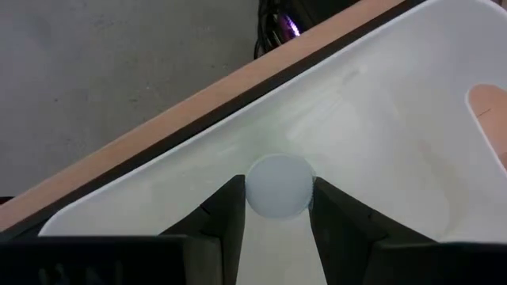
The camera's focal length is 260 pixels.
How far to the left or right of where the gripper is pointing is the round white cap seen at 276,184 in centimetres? left 0.2 centimetres
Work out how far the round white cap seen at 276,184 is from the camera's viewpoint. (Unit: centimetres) 9.7 centimetres
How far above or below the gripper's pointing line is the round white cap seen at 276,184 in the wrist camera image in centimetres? up 0.8 centimetres
